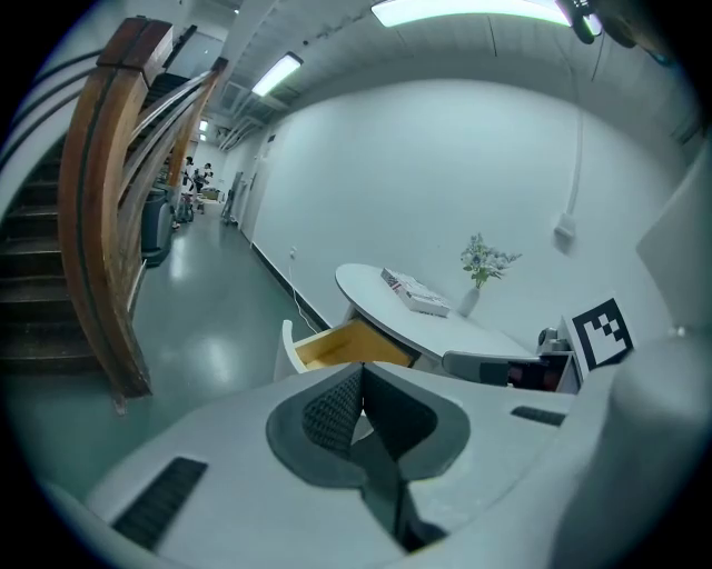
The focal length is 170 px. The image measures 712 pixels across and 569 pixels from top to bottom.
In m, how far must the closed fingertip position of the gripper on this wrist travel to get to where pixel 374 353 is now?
0.448

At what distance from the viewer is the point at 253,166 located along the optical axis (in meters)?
2.517

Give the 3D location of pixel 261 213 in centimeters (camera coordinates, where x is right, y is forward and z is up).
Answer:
(-138.4, 211.4, 98.9)

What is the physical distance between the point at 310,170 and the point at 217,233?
2.018 m

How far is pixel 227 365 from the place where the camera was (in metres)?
0.756

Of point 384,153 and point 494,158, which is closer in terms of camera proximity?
point 494,158

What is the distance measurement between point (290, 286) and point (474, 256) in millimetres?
1549

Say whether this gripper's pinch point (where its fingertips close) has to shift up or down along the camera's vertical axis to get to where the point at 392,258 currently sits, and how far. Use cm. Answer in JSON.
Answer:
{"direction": "up", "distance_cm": 19.8}

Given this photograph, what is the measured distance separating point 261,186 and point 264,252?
115.6 centimetres

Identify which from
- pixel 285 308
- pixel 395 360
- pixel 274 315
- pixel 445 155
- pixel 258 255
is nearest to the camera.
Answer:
pixel 395 360

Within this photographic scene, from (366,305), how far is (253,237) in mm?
2646

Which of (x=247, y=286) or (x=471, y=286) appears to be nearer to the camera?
(x=471, y=286)

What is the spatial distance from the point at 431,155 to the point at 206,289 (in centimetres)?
195.9

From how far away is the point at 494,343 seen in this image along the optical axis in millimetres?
475

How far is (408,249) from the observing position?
0.911 meters

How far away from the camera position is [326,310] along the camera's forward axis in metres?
1.317

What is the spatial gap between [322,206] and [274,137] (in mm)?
2223

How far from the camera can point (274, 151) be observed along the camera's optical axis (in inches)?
79.94

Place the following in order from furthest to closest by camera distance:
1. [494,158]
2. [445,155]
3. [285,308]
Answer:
[285,308], [445,155], [494,158]

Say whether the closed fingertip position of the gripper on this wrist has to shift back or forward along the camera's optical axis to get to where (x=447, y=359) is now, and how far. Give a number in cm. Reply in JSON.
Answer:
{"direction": "forward", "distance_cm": 4.7}

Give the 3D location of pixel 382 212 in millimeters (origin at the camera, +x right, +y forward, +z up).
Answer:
(147, 1004, 441)

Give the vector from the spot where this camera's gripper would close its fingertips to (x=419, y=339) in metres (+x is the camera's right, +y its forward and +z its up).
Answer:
(0.121, 0.223, -0.067)

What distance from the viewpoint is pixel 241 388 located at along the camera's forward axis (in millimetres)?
689

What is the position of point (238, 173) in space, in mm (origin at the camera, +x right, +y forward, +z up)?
(-2339, 2520, 2129)

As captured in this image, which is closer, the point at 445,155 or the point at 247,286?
the point at 445,155

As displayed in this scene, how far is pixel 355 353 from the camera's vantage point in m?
0.542

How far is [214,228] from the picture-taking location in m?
2.368
